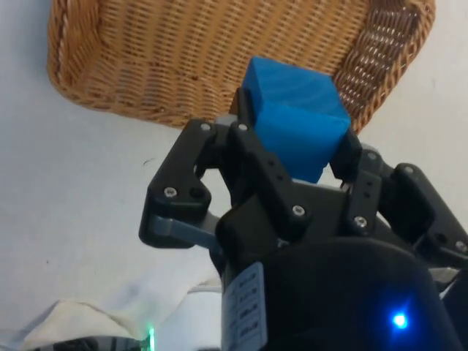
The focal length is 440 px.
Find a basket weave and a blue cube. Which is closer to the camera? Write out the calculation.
Basket weave: at (163, 61), depth ~ 41.8 cm
Blue cube: at (303, 122), depth ~ 20.0 cm
Comparison: 20.0 < 41.8
Closer to the camera: blue cube
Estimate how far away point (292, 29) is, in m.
0.42
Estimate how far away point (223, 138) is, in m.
0.19
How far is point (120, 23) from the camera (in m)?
0.39
